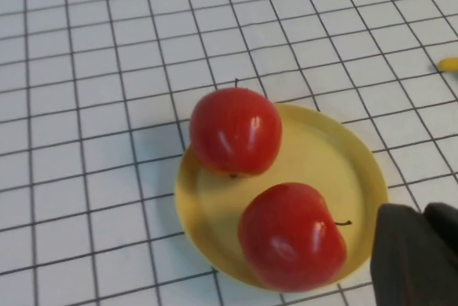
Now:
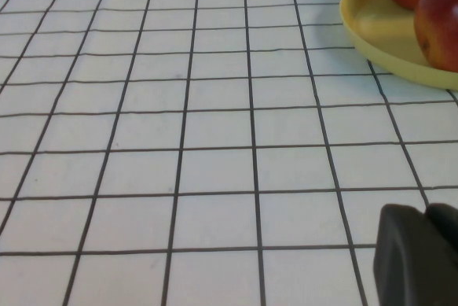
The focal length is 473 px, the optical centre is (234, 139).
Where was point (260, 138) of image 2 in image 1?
out of view
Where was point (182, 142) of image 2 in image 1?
out of view
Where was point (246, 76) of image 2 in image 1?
[93, 299]
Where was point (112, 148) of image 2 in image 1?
out of view
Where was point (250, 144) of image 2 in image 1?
out of view
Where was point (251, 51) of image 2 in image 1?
[96, 253]
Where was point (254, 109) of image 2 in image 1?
out of view
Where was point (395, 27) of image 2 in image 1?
[232, 193]
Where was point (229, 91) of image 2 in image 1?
out of view
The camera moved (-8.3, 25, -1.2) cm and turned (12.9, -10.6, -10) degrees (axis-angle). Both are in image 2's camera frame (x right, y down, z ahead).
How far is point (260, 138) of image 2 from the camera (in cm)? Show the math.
Same point in image 1: out of view, so can't triangulate
Depth by eye ≈ 32.4 cm
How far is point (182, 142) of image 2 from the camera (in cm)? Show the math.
Same point in image 1: out of view, so can't triangulate
Depth by eye ≈ 32.6 cm
